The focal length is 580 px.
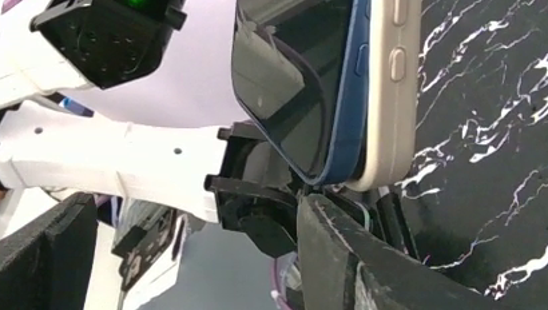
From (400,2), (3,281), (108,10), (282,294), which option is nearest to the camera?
(3,281)

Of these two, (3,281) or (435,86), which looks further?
(435,86)

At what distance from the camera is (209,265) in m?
0.756

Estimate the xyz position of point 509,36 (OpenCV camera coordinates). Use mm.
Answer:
(190, -96, 484)

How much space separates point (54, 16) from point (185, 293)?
54.1 cm

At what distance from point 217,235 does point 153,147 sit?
34.1 cm

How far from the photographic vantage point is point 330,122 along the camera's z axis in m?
0.127

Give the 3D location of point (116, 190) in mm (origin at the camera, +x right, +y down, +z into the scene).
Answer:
(-131, 29, 472)

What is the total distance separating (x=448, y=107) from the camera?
0.507 m

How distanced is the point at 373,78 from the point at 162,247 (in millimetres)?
792

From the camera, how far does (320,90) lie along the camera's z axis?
0.130 m

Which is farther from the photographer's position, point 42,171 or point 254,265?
point 254,265

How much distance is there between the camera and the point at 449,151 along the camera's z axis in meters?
0.478

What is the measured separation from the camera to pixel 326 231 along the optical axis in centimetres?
11.2

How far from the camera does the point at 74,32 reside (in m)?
0.309

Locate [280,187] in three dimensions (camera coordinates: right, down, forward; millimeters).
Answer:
(3, 24, 433)

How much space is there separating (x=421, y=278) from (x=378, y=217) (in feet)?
1.384

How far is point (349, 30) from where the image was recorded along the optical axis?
11.7 centimetres

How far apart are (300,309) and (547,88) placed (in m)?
0.279

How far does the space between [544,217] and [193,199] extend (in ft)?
0.799

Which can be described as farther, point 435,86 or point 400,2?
point 435,86

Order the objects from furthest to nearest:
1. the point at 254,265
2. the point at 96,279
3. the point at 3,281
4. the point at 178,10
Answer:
the point at 96,279 > the point at 254,265 > the point at 178,10 > the point at 3,281

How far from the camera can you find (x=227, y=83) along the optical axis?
0.749 m
